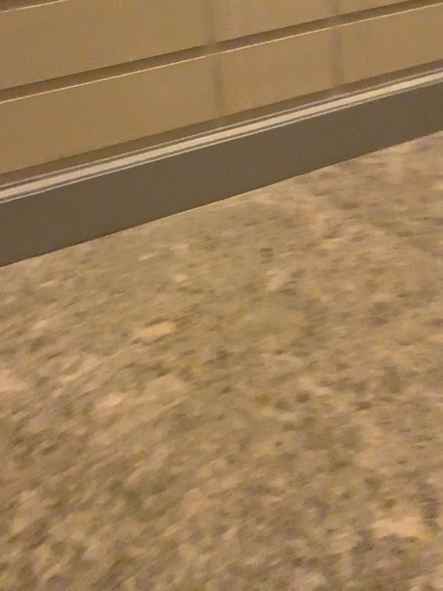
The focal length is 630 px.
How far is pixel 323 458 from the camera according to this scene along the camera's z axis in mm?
1411

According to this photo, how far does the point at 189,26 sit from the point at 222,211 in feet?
2.48

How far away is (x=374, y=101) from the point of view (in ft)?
9.92

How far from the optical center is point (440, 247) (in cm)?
218

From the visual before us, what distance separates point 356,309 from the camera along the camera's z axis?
6.27ft

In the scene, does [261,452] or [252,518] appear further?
[261,452]

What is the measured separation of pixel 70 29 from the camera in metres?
2.34

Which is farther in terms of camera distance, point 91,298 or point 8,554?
point 91,298

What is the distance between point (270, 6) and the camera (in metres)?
2.65

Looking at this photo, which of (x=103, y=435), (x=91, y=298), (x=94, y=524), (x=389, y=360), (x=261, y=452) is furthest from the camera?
(x=91, y=298)

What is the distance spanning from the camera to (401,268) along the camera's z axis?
2089 millimetres

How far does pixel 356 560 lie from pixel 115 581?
0.45 m

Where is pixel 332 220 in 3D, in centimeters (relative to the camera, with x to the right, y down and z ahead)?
(43, -29, 249)

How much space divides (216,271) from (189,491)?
3.27 feet

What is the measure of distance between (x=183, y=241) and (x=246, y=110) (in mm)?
735

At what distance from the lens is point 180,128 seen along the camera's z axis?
2699mm

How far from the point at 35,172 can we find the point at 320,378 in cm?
149

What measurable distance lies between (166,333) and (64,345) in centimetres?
32

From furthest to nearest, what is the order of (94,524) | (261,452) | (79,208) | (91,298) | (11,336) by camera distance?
(79,208) → (91,298) → (11,336) → (261,452) → (94,524)

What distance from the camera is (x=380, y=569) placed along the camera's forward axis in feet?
3.81

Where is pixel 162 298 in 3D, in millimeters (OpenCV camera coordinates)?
(-197, 9, 2118)

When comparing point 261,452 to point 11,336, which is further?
point 11,336

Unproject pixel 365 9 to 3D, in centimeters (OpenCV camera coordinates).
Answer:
(65, -128, 284)
